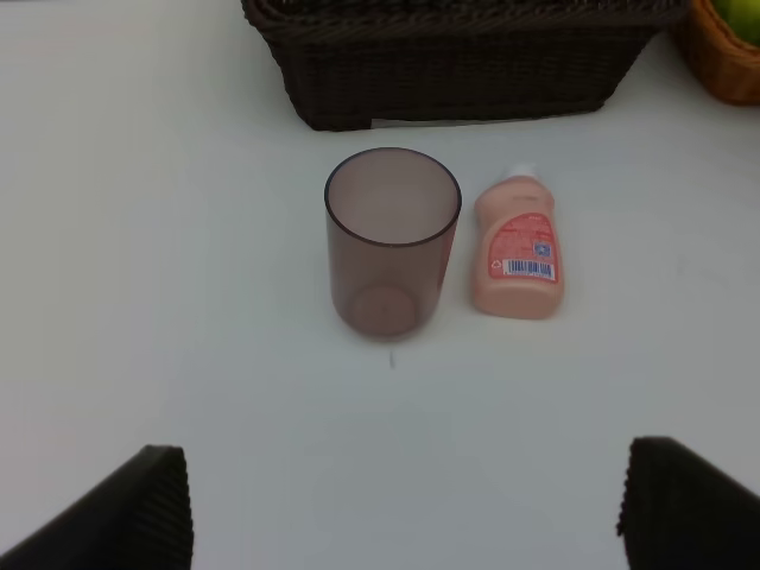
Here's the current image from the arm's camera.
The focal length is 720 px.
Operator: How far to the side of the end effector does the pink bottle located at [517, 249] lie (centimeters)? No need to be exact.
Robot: right 8 centimeters
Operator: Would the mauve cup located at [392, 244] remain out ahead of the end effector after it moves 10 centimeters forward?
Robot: yep
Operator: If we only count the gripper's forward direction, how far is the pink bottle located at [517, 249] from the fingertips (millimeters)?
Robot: 301 millimeters
